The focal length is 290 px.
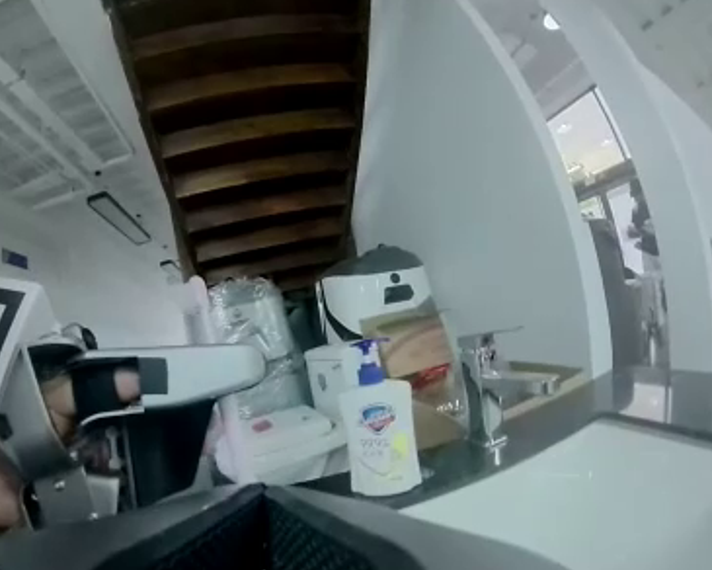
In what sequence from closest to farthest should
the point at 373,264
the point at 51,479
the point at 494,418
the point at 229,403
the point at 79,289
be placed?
the point at 51,479 → the point at 229,403 → the point at 494,418 → the point at 373,264 → the point at 79,289

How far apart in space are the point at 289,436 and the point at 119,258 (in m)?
3.688

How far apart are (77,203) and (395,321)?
11.015 ft

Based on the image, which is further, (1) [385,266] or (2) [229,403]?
(1) [385,266]

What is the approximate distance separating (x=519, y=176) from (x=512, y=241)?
0.795 ft

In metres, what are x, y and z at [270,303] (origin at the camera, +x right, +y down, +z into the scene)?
(-0.414, 0.084, 1.391)

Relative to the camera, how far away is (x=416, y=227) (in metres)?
1.714

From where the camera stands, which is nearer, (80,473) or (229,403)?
(80,473)

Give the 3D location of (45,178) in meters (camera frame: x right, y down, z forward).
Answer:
(-2.175, -0.944, 1.417)

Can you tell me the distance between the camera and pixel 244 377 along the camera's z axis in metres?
0.152

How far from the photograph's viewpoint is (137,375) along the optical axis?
4.67 inches

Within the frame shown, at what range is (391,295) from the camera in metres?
1.448

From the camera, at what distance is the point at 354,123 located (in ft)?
6.037

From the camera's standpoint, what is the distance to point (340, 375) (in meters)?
1.024

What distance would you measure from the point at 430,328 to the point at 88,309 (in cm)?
304.9

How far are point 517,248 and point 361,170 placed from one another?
1.313 meters

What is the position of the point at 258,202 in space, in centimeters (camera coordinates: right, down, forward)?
(-66.2, -60.4, 200.8)

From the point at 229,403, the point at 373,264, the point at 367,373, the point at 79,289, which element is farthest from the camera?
the point at 79,289

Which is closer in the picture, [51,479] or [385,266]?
[51,479]

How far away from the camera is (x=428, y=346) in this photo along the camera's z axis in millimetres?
1210

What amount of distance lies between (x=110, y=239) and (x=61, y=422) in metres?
4.059

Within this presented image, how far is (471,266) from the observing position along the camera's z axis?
4.554ft

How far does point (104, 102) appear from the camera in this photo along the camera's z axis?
1231 mm
